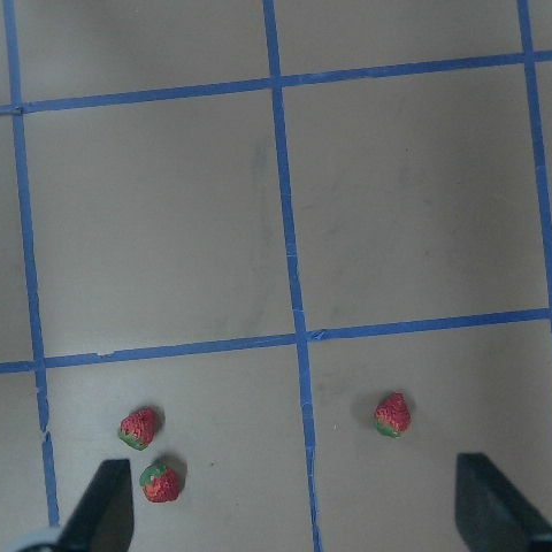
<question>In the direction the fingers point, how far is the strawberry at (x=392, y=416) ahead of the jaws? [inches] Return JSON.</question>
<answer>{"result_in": 11.8}</answer>
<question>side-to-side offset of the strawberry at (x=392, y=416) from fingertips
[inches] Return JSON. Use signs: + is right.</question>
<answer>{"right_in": 4.3}</answer>
